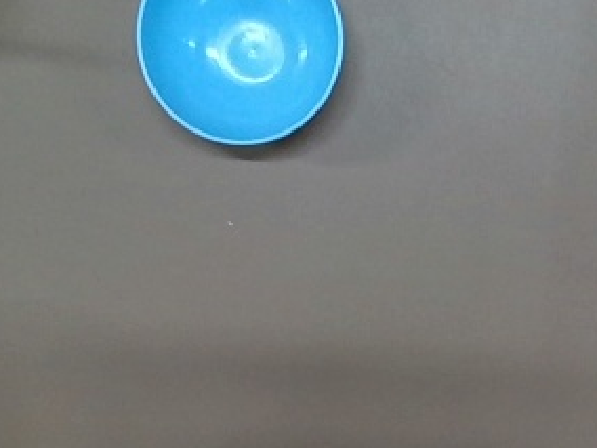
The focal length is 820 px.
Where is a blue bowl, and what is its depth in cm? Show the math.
Location: (238, 13)
Endpoints: (137, 37), (341, 37)
Size in the image = 341 − 137 = 204 px
Real size ≈ 13.3 cm
Distance from the camera = focal length × real size ÷ size in the image = 820 × 13.3 ÷ 204 = 53.5 cm
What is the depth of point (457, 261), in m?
0.602
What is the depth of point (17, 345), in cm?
60.9
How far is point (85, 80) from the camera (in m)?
0.578
